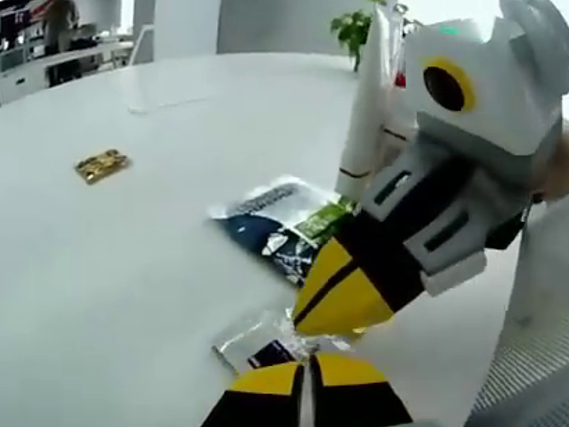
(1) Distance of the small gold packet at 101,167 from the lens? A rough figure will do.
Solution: about 296 mm
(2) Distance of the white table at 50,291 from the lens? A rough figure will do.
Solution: about 161 mm
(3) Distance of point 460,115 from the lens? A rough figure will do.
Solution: about 105 mm
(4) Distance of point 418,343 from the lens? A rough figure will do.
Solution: about 169 mm
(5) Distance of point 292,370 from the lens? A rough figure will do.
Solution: about 94 mm
